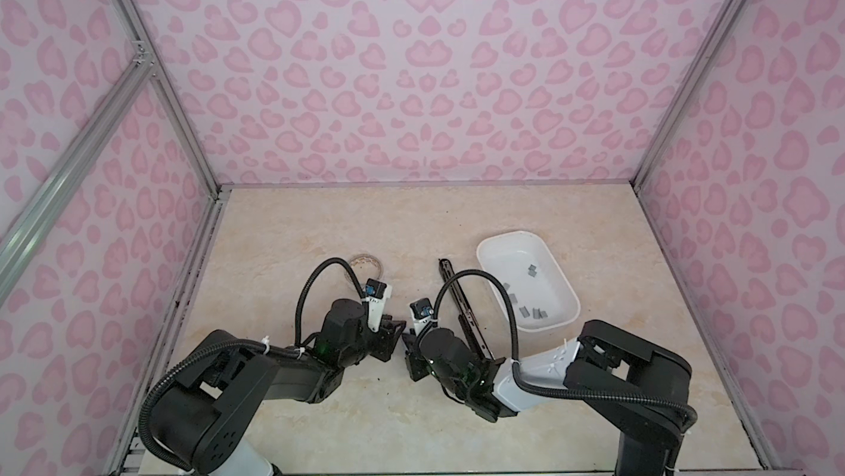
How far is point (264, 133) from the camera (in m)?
1.14
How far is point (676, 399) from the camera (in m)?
0.48
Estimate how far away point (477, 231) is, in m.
1.13
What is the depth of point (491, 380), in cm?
68.0
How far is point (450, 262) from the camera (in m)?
1.04
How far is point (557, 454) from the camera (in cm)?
81.3
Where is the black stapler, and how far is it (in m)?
(471, 328), 0.933 m
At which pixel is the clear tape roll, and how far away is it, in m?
(362, 265), 1.065 m
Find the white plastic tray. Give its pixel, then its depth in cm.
(541, 295), 100.8 cm
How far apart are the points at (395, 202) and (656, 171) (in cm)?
70.9
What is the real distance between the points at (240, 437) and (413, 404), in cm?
43.6
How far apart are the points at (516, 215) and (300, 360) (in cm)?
72.8
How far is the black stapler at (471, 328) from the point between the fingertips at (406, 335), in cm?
13.7
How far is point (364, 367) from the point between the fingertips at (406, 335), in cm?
10.7
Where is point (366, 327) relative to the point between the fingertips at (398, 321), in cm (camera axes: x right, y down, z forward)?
-5.9, -1.0, -9.5
